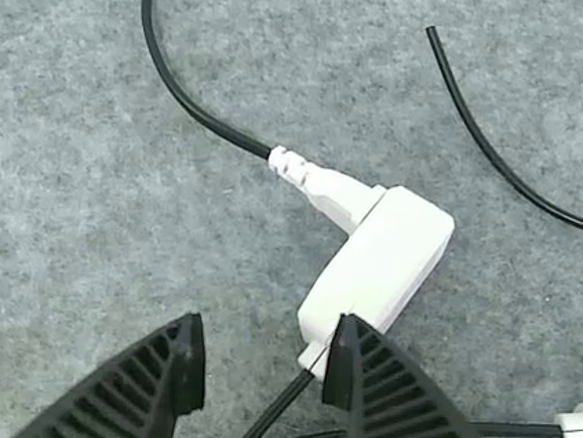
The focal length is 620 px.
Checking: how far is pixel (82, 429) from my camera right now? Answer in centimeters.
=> 9.3 centimetres.
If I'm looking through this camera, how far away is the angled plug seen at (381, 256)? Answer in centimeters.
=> 16.6 centimetres.
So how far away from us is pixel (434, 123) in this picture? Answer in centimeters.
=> 21.6 centimetres.
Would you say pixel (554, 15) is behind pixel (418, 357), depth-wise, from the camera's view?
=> Yes.
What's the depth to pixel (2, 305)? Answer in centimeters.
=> 18.3 centimetres.
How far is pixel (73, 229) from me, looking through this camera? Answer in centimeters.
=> 19.2 centimetres.
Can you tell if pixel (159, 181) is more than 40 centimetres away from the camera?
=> No.
